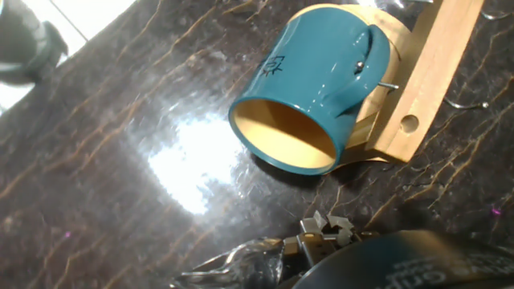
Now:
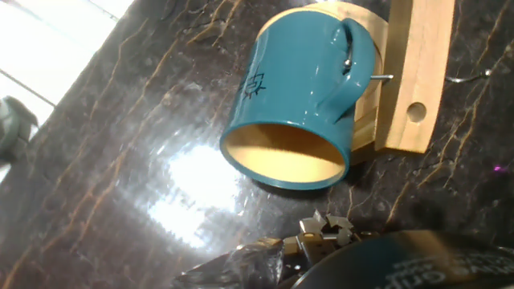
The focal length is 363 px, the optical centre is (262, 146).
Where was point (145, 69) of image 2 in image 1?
[178, 27]
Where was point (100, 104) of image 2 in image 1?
[129, 50]
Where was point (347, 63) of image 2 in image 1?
[359, 64]
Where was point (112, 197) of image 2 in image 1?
[119, 138]
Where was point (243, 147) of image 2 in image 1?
[249, 120]
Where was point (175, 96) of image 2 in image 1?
[200, 60]
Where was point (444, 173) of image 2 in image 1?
[432, 195]
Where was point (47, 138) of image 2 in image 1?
[73, 69]
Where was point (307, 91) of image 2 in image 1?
[319, 83]
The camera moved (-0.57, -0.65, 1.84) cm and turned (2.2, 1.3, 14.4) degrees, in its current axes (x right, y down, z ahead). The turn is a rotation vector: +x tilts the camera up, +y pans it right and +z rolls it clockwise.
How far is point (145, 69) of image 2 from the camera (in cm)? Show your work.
In image 1: (178, 27)
Lens distortion: small
Without the rotation = (178, 27) rotated by (-2.2, -1.3, -14.4) degrees = (145, 67)
Parallax in y = 67 − 69 = -2 px, too small to triangulate
Estimated depth ≈ 39.5 cm
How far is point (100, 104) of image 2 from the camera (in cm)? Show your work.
In image 1: (129, 50)
Lens distortion: small
Without the rotation = (129, 50) rotated by (-2.2, -1.3, -14.4) degrees = (103, 101)
Parallax in x = 103 − 100 = 3 px, too small to triangulate
Estimated depth ≈ 38.7 cm
